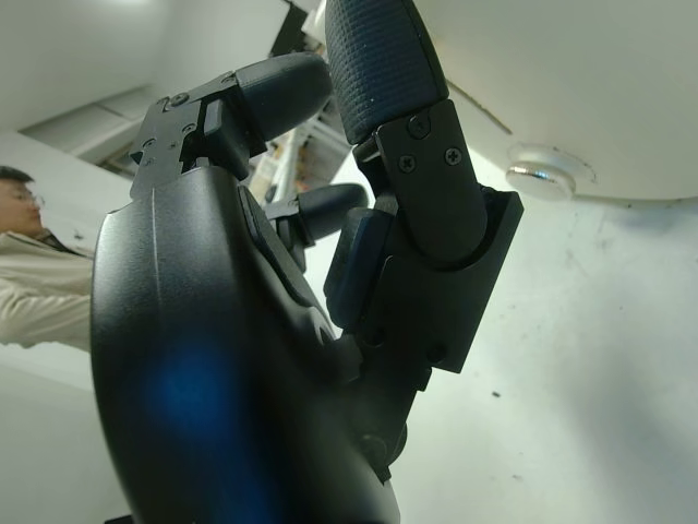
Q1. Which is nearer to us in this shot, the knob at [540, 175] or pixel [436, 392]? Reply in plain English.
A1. The knob at [540, 175] and pixel [436, 392] differ in depth, and the closer of them is the knob at [540, 175].

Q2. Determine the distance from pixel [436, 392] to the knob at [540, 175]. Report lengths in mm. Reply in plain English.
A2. The segment joining pixel [436, 392] and the knob at [540, 175] has a length of 156 mm.

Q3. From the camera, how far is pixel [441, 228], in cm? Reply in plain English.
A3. The camera is separated from pixel [441, 228] by 7 cm.

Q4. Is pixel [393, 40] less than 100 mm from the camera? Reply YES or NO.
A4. YES.

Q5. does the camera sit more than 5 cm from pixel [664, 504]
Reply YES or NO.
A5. YES.

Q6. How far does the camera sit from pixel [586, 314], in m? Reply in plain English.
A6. From where the picture was taken, pixel [586, 314] is about 0.17 m away.

